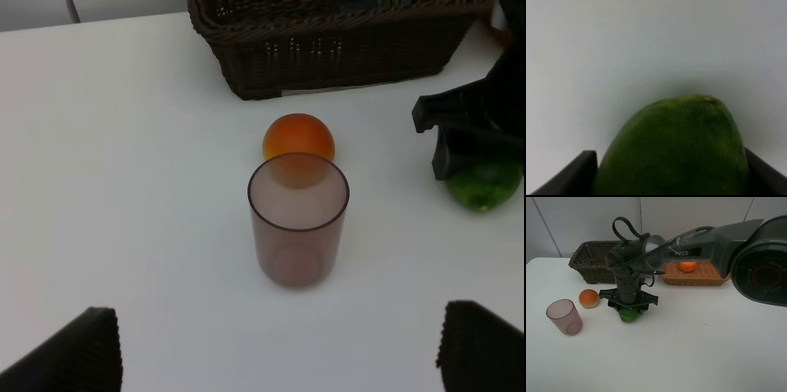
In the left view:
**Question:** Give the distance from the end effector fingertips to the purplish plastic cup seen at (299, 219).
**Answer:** 0.228 m

